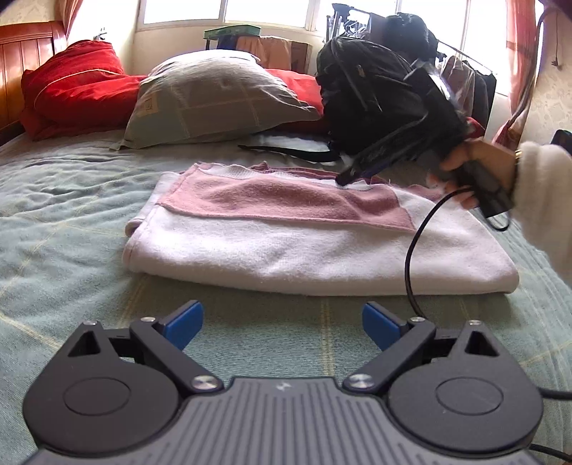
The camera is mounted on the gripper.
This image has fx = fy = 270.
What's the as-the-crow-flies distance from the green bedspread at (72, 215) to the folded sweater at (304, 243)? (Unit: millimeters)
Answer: 299
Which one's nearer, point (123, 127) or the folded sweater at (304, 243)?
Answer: folded sweater at (304, 243)
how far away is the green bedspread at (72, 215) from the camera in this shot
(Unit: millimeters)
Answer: 267
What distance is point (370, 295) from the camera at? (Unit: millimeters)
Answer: 223
